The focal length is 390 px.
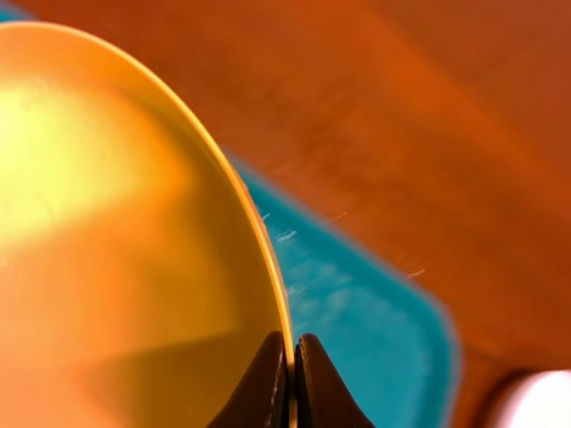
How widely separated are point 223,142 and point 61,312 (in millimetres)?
173

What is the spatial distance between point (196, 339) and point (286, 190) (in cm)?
18.2

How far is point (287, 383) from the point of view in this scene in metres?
0.08

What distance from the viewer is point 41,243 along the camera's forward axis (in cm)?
12.9

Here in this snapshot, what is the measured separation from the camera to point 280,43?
1.063ft

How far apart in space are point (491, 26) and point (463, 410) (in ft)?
1.37

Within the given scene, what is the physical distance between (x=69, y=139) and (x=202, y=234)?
0.177 ft

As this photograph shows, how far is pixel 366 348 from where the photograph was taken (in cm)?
28.2

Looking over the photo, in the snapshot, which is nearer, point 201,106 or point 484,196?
point 201,106

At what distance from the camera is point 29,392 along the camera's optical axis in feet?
0.43

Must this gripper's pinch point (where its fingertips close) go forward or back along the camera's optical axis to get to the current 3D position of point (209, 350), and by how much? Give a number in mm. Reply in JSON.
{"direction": "forward", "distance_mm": 22}

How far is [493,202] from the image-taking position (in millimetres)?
394

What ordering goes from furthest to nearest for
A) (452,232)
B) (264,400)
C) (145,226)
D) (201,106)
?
(452,232)
(201,106)
(145,226)
(264,400)

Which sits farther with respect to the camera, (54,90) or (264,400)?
(54,90)

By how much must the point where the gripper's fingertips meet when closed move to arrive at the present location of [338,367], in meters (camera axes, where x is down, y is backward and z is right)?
(0.073, -0.174, 0.036)

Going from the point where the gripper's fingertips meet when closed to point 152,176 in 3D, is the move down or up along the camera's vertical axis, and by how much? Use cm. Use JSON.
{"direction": "up", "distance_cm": 4.6}

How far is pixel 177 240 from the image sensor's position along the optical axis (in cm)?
11.9

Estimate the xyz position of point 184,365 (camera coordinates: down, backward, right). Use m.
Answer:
(0.047, -0.119, -0.031)

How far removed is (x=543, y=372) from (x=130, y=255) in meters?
0.40

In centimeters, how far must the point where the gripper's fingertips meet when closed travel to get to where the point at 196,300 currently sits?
3.7

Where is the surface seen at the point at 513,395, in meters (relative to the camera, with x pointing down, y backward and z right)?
(0.159, -0.333, 0.200)

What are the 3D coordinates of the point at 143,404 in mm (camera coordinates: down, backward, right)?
(61, -122, -45)

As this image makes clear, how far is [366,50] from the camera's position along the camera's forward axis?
36.8 cm

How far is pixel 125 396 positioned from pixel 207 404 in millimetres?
29

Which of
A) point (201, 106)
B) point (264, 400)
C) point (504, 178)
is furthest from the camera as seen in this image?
point (504, 178)

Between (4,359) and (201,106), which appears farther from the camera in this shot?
(201,106)

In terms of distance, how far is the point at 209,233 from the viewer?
0.12m
